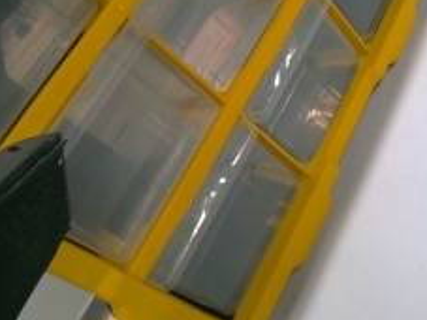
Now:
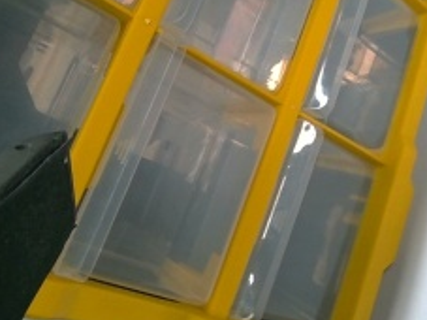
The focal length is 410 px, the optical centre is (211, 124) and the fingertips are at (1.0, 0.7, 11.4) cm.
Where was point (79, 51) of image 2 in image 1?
[56, 25]
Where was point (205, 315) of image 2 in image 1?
[125, 273]
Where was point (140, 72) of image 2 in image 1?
[104, 51]
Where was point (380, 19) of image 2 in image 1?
[329, 55]
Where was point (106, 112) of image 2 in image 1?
[66, 81]
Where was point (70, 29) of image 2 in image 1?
[52, 4]
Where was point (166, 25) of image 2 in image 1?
[136, 14]
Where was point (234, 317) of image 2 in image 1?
[150, 280]
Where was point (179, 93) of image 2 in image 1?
[137, 78]
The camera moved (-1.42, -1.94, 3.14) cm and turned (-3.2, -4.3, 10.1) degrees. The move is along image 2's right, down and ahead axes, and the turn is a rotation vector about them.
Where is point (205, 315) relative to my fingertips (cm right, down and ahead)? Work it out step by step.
Match in image 1: (125, 273)
Lens distortion: small
Without the rotation = (125, 273) rotated by (3.2, 4.3, -10.1) degrees = (182, 256)
Parallax in y = 256 - 315 = -59 px
Pixels from centre = 256 - 124 = 132 px
Depth = (focal length * move down - pixels from centre * move ahead) / parallax = (410 * (-1.94) - 132 * 3.14) / (-59) = (-795.4 - 414.48) / (-59) = -1209.88 / (-59) = 20.5 cm
Right of the camera = (x - centre x) * depth / focal length = (205 - 211) * 20.5 / 410 = -0.3 cm
Down from the camera = (y - centre y) * depth / focal length = (315 - 124) * 20.5 / 410 = 9.6 cm
From the fingertips = (right, down, depth) - fingertips = (-0.3, 9.6, 20.5) - (1.0, 0.7, 11.4) = (-1.3, 8.9, 9.1) cm
Would closing now pinch that exact spot? no
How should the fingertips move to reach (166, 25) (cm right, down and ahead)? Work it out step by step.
Match in image 1: (136, 14)
Lens distortion: small
Without the rotation = (136, 14) rotated by (3.2, 4.3, -10.1) degrees = (146, 3)
Parallax in y = 3 - 25 = -22 px
Pixels from centre = 3 - 124 = -121 px
Depth = (focal length * move down - pixels from centre * move ahead) / parallax = (410 * (-1.94) - (-121) * 3.14) / (-22) = (-795.4 - (-379.94)) / (-22) = -415.46 / (-22) = 18.9 cm
Right of the camera = (x - centre x) * depth / focal length = (166 - 211) * 18.9 / 410 = -2.1 cm
Down from the camera = (y - centre y) * depth / focal length = (25 - 124) * 18.9 / 410 = -4.6 cm
From the fingertips = (right, down, depth) - fingertips = (-2.1, -4.6, 18.9) - (1.0, 0.7, 11.4) = (-3.1, -5.3, 7.5) cm
Would closing now pinch that exact spot? no
